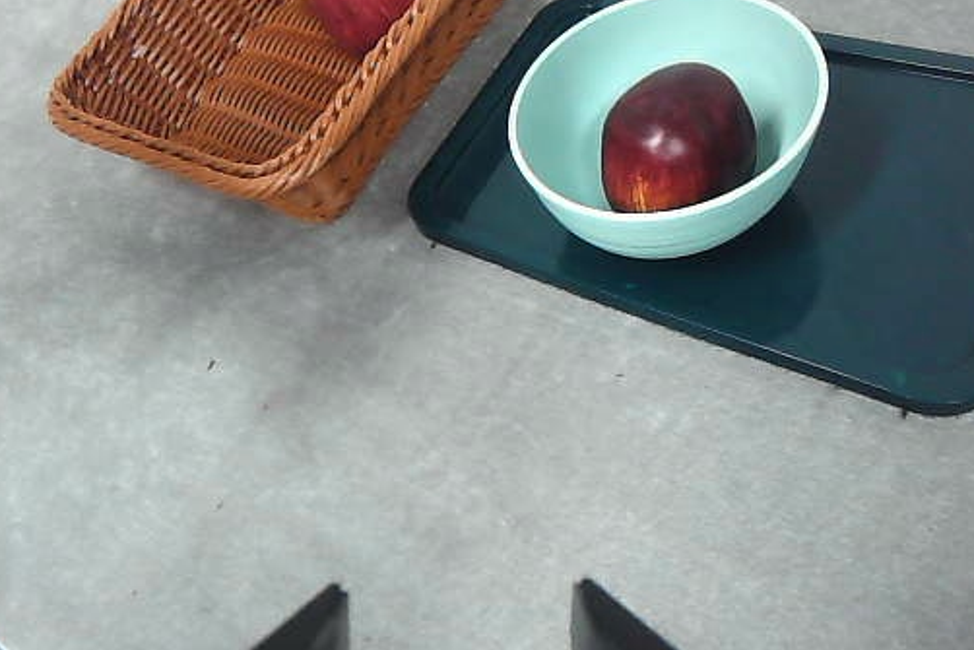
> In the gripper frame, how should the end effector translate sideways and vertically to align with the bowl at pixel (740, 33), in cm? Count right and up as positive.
[11.5, 8.2]
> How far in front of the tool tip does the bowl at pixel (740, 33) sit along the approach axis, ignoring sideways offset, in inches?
11.1
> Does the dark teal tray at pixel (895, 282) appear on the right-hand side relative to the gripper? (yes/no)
yes
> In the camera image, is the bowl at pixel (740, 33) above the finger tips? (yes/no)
yes
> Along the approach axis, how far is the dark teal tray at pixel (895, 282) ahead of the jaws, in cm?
22.4
